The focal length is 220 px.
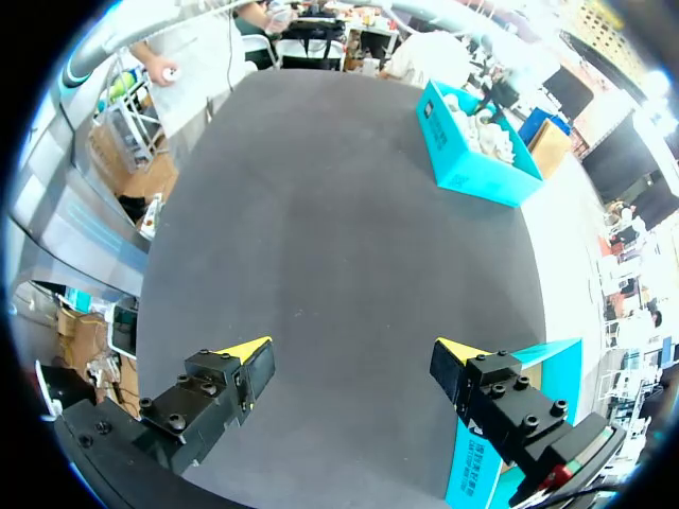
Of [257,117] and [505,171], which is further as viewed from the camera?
[257,117]

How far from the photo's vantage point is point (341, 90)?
23.42 inches

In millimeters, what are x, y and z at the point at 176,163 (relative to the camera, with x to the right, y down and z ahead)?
(-799, -436, 694)

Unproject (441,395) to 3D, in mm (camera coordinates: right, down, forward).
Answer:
(163, 250, 339)

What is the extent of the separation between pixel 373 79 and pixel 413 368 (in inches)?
38.07

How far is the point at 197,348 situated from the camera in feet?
0.97

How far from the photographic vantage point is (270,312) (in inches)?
13.47

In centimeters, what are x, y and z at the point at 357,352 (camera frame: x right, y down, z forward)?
(0.4, 15.1, 34.5)

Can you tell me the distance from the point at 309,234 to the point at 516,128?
4.13 meters

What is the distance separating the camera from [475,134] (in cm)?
48.4

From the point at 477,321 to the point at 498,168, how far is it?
1.137 ft

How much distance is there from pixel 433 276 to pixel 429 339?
0.12 m

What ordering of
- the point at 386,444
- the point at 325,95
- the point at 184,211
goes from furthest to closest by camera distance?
the point at 325,95, the point at 184,211, the point at 386,444

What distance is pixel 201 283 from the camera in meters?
0.33

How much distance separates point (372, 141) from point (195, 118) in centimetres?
72.6

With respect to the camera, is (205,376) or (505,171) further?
(505,171)

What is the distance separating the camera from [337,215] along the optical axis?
0.42 meters

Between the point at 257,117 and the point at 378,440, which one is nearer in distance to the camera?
the point at 378,440

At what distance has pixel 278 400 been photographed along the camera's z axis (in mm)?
295

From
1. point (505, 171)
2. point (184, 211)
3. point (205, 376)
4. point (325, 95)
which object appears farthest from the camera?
point (325, 95)

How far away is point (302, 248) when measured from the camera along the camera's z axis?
1.277 feet

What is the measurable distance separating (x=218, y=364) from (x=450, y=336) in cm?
40.6

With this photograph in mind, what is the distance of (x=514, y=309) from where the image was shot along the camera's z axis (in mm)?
428
